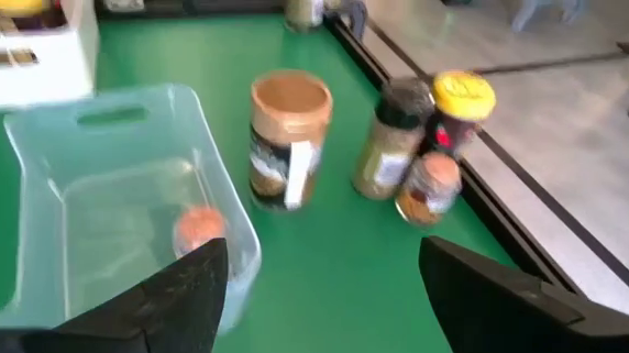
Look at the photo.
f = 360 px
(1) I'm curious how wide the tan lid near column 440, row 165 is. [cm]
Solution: I'd put it at 4 centimetres.
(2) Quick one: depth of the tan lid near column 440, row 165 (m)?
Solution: Around 0.31 metres.
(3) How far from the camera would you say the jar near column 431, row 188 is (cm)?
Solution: About 31 centimetres.
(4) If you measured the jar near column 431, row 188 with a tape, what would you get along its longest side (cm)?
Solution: It's about 7 centimetres long.
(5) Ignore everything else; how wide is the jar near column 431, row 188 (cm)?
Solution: About 5 centimetres, judging by the image.
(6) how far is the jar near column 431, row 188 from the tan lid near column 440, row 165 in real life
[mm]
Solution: Best guess: 21 millimetres.
